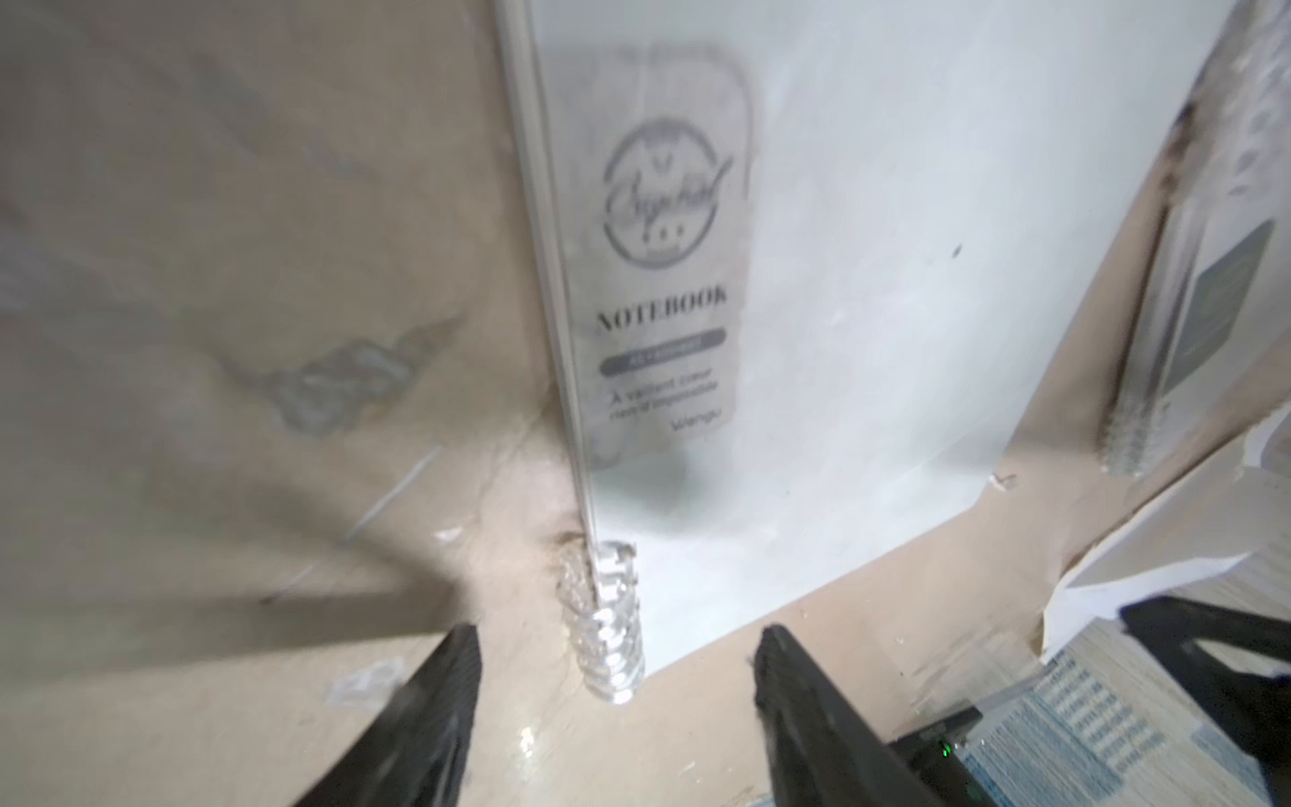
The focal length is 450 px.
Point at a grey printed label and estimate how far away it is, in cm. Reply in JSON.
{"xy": [647, 113], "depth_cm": 5.9}
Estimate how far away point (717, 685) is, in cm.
16.3
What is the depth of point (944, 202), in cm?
8.6
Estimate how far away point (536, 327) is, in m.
0.070
